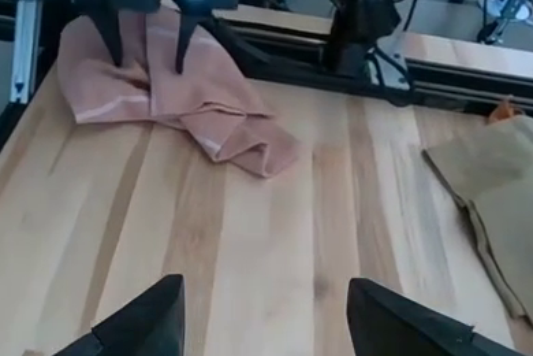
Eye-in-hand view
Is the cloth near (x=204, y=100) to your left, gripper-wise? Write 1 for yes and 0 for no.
1
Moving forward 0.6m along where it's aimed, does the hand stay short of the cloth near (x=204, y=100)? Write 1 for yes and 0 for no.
0
